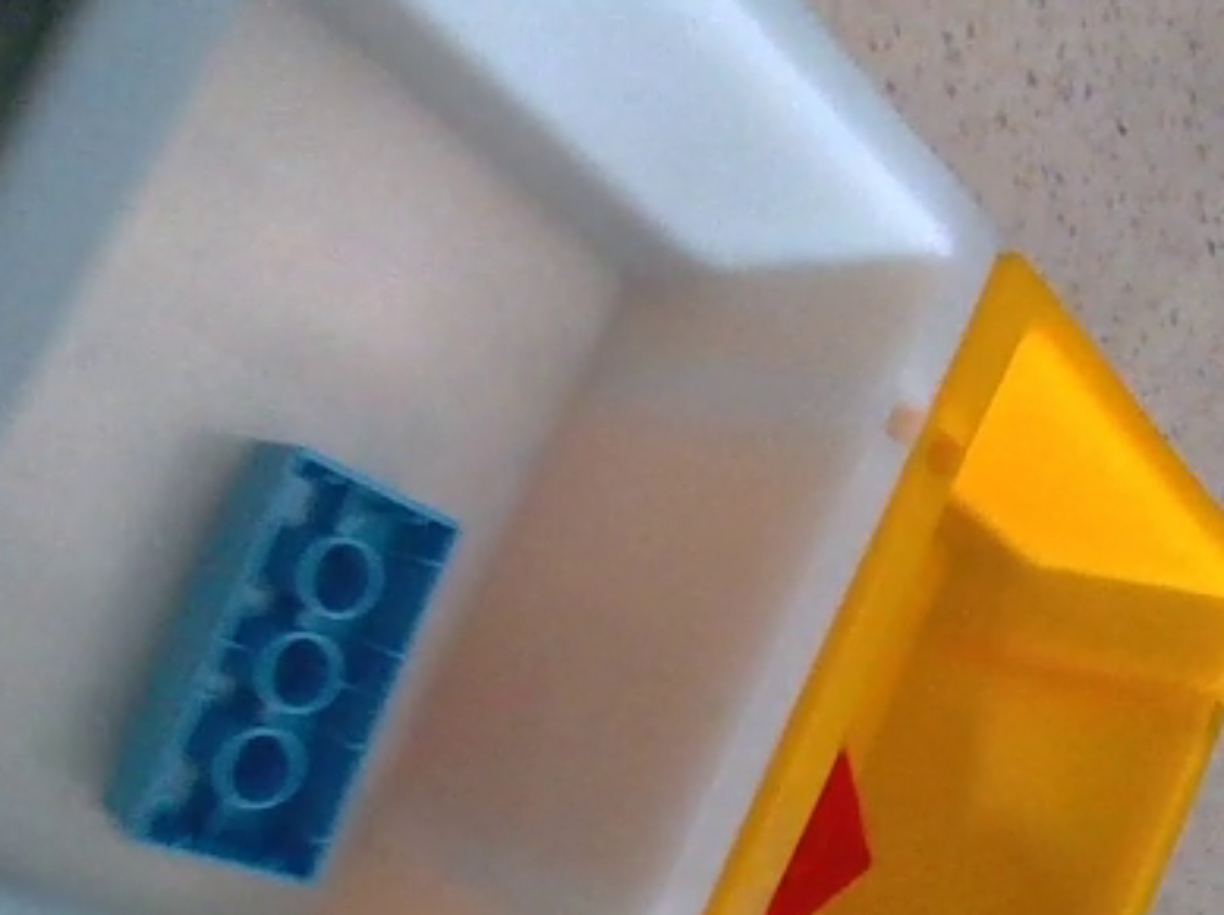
Prompt: Relative to the yellow bin at (1036, 649), is the camera's pointing error a leftward one?
Response: yes

Prompt: Which way should the camera turn, left or right, for the blue brick at (281, 658) to leave the frame before whatever is at the centre of the current view does?
Response: right

Prompt: If the picture stays fixed, which way must the frame move to put the yellow bin at (1036, 649) in the centre, left or right?
Response: right

